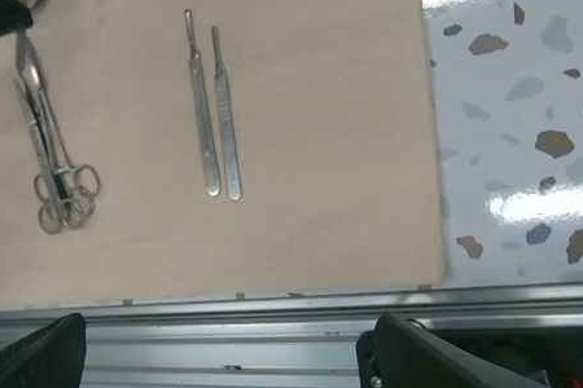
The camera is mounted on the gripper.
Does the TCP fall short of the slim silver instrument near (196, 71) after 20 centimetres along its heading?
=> Yes
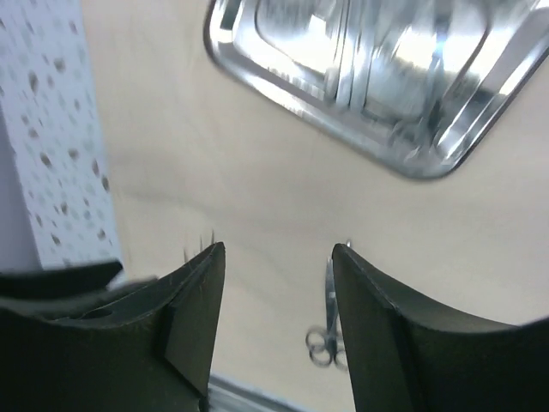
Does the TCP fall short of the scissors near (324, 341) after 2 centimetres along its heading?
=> Yes
